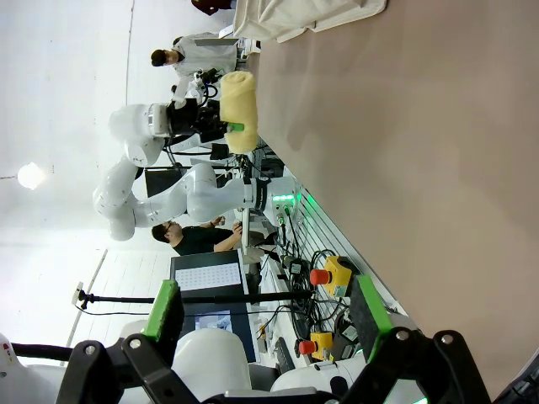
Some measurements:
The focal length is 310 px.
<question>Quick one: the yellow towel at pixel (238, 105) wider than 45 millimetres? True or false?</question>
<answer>True</answer>
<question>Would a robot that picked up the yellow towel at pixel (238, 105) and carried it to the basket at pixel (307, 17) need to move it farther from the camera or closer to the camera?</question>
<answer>Closer</answer>
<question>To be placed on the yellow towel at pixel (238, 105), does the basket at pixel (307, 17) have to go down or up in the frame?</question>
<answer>Down</answer>
